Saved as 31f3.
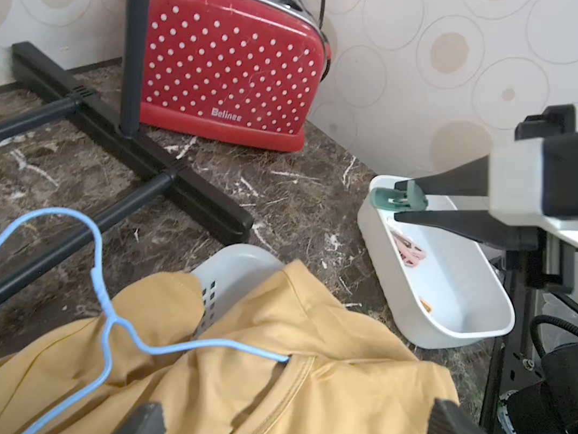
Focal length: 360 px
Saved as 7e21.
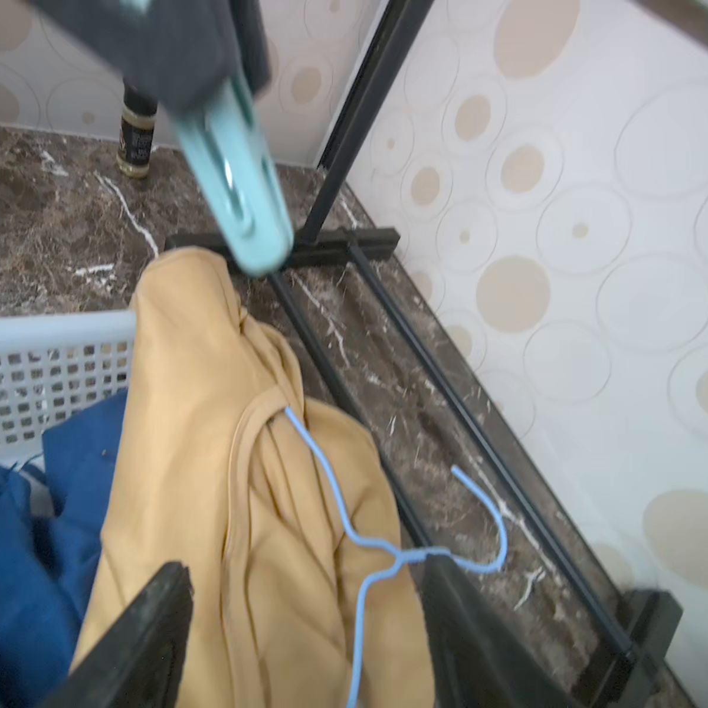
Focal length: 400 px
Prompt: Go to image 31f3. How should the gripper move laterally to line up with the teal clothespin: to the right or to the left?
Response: Right.

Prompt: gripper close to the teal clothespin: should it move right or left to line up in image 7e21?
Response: Left.

